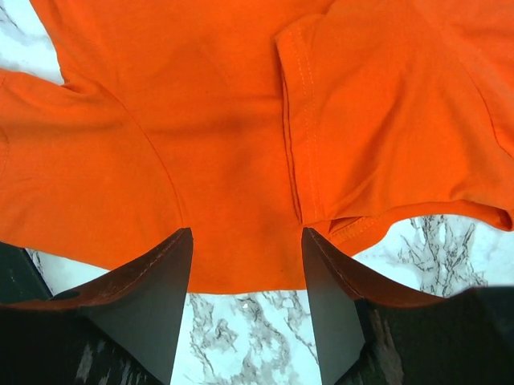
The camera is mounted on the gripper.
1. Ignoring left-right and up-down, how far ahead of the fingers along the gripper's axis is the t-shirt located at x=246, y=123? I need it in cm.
11.5 cm
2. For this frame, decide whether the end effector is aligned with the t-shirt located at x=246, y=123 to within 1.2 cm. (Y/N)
N
